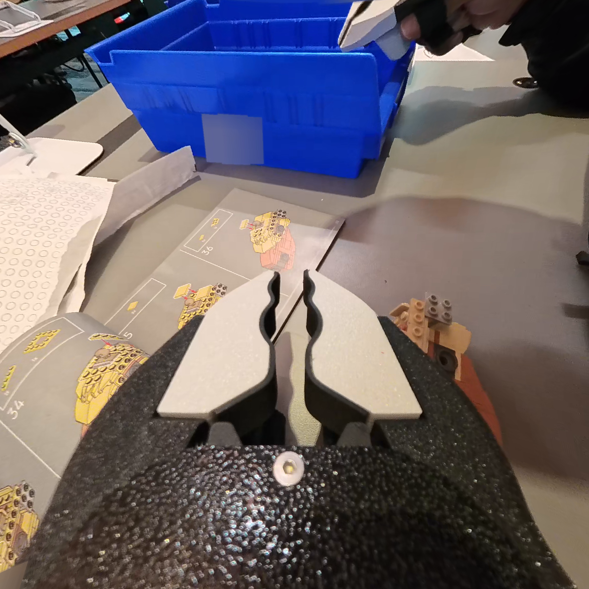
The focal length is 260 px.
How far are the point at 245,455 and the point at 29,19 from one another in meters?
2.12

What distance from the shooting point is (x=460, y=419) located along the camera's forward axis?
0.203ft

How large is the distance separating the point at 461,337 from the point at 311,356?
0.12 meters

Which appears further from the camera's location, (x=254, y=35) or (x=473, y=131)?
(x=254, y=35)

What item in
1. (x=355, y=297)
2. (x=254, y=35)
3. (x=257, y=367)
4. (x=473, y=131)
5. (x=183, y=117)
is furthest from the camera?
(x=254, y=35)

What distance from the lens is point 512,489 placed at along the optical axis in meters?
0.05

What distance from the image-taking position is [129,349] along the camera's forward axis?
156mm

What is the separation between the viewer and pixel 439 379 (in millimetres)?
72

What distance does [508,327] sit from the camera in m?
0.17

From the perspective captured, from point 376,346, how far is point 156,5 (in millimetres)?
2714

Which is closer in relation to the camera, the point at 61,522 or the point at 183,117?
the point at 61,522

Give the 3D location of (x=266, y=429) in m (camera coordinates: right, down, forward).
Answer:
(-0.016, 0.080, 0.150)

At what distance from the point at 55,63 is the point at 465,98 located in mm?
1900

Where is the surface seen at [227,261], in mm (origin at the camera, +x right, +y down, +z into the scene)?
(-58, -28, 220)

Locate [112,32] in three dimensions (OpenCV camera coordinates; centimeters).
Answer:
(-105.1, -150.7, 146.4)

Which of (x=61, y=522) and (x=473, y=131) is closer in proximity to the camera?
(x=61, y=522)

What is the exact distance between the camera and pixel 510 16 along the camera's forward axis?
257 mm

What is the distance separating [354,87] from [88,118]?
0.46 meters

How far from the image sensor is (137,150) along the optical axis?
0.34 m

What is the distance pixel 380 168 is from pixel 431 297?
189 mm

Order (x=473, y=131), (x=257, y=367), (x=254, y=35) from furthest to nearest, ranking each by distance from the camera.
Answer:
(x=254, y=35) > (x=473, y=131) > (x=257, y=367)

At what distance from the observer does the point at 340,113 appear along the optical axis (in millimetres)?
212

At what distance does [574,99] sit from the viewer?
29.8 centimetres
